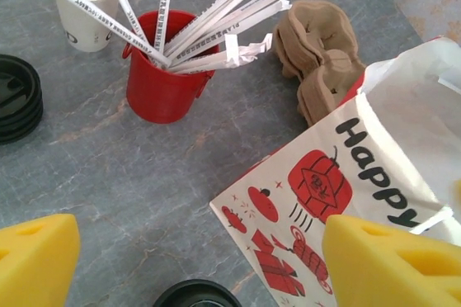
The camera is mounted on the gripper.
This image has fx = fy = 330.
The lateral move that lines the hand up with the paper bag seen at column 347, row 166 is 8.7 cm right.
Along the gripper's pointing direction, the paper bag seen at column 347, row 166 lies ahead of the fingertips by 9.0 cm.
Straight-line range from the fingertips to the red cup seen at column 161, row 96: 28.9 cm.
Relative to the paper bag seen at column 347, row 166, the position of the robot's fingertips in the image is lower.
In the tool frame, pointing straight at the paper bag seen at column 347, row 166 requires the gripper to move down.
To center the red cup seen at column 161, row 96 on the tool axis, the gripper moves 4.6 cm left and 7.7 cm down.
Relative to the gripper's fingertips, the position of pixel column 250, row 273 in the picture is lower.
